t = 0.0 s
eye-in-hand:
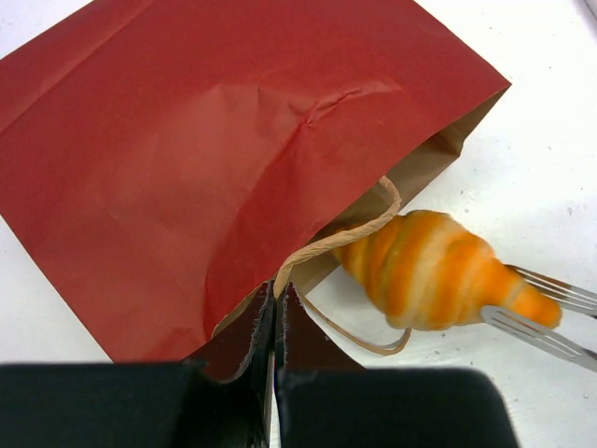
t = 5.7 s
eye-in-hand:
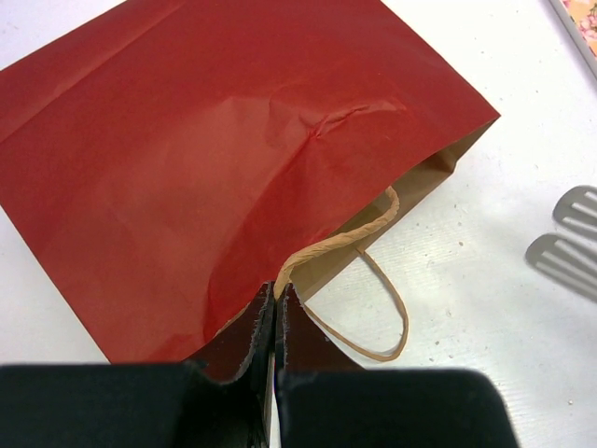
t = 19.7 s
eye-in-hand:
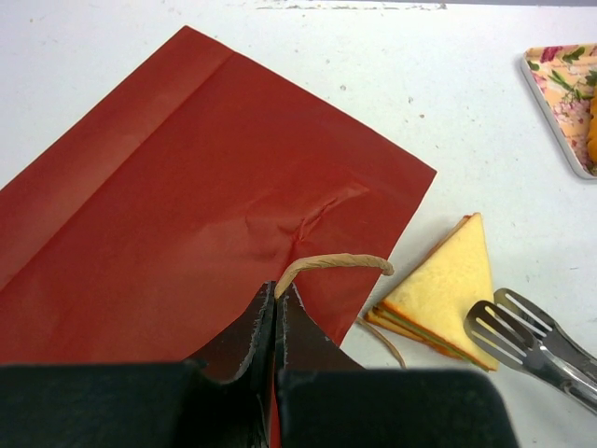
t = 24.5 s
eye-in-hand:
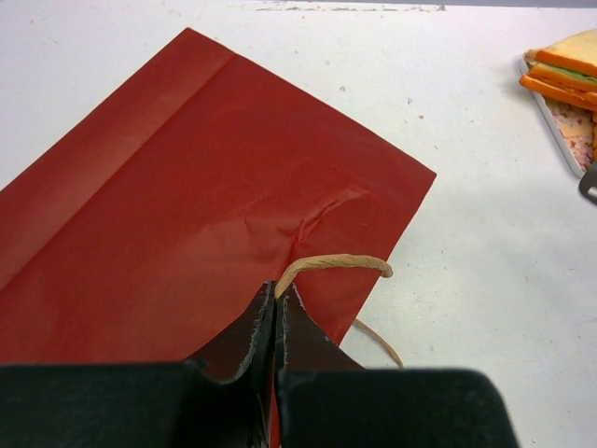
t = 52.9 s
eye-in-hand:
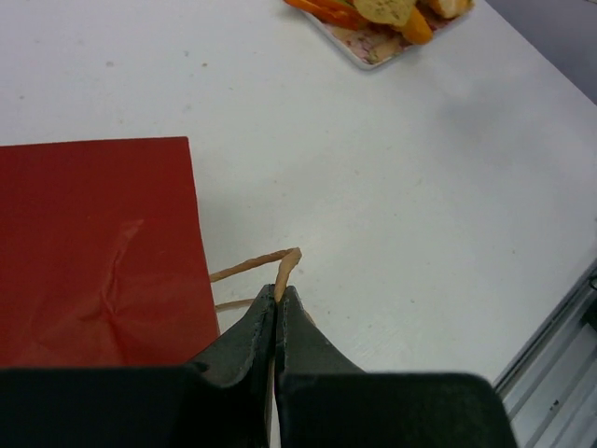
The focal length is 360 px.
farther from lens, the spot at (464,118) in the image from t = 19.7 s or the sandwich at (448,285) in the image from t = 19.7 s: the spot at (464,118) in the image from t = 19.7 s
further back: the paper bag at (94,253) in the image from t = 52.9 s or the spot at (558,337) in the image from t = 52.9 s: the spot at (558,337) in the image from t = 52.9 s
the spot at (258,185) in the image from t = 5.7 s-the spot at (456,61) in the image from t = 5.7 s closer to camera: the spot at (258,185) in the image from t = 5.7 s
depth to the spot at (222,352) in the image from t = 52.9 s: 8.0 centimetres
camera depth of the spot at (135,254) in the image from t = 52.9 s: 21.3 centimetres
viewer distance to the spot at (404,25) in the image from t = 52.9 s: 50.3 centimetres
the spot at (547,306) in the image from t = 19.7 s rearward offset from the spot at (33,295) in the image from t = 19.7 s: 17.3 centimetres
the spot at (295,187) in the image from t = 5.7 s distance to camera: 20.4 centimetres
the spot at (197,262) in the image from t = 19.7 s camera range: 22.7 centimetres
